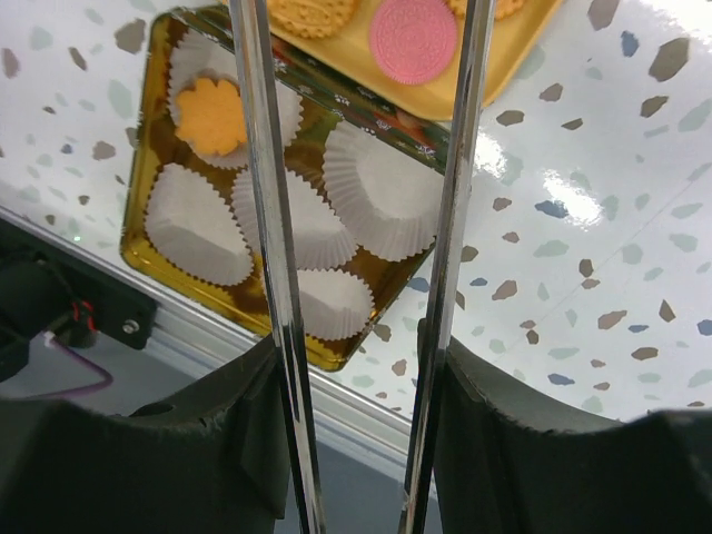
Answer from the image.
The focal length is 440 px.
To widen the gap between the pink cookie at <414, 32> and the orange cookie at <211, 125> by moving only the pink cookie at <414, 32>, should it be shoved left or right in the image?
right

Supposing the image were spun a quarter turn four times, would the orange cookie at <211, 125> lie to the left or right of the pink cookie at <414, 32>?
left

